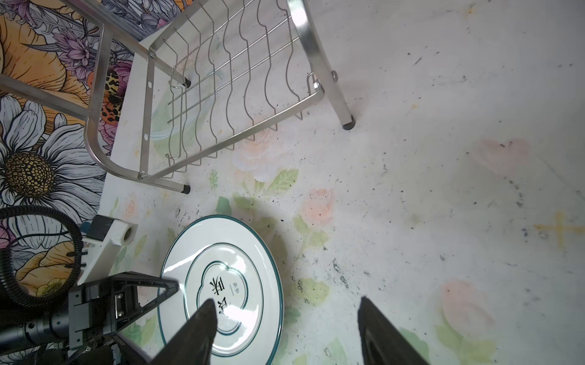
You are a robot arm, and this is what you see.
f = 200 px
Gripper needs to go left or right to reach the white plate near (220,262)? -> Left, that's it.
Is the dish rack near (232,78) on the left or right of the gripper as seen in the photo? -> Hmm, left.
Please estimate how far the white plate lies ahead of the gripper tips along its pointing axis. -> 15.4 cm ahead.
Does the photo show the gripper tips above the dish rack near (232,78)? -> No.
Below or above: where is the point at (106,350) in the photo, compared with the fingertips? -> In the photo, the point at (106,350) is below the fingertips.
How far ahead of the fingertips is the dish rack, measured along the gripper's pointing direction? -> 36.8 cm or so.
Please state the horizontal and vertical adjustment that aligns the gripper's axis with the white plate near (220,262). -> Move 9.0 cm left and 12.3 cm down.
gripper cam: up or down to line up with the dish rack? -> Up, in its own frame.
